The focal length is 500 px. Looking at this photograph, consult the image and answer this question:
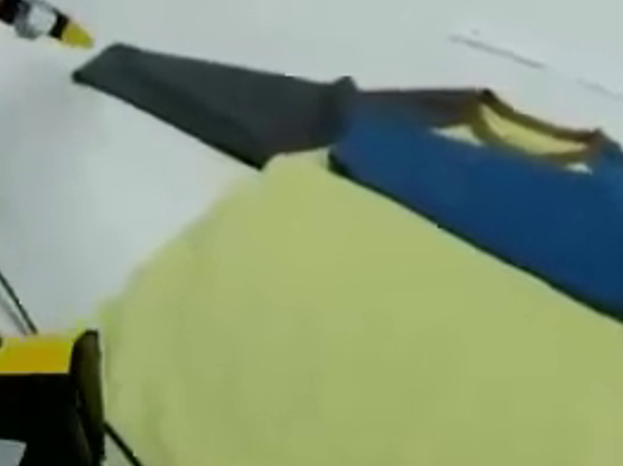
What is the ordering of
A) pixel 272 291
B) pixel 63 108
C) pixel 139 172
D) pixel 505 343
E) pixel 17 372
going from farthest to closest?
1. pixel 63 108
2. pixel 139 172
3. pixel 272 291
4. pixel 505 343
5. pixel 17 372

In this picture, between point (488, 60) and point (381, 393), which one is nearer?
point (381, 393)

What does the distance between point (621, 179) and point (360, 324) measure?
10.37 inches

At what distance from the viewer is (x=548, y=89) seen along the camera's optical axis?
1.601ft

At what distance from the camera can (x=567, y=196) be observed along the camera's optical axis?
0.373 metres

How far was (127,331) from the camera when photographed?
32.0cm

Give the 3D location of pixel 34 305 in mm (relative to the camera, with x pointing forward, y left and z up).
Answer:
(334, 205, -64)

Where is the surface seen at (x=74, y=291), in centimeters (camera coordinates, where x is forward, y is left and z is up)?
(34.4, 17.4, -5.0)

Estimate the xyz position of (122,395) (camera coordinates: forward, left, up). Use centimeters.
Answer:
(29.0, 11.8, -10.5)

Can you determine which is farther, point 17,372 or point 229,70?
point 229,70

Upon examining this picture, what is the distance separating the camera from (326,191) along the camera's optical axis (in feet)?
1.307

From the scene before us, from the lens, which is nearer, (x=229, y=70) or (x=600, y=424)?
(x=600, y=424)

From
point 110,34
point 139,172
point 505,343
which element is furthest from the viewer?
point 110,34

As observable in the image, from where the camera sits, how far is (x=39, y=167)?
43.4 cm

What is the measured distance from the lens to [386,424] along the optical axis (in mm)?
274

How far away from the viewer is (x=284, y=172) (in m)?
0.414

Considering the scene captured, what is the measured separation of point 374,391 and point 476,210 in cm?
16.5

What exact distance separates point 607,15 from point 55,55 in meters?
0.806

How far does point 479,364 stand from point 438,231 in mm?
111

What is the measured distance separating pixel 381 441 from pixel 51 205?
1.059ft

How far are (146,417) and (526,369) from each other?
0.752 ft

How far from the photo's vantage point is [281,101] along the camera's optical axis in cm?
48.7

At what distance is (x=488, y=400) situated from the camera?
27.7 centimetres
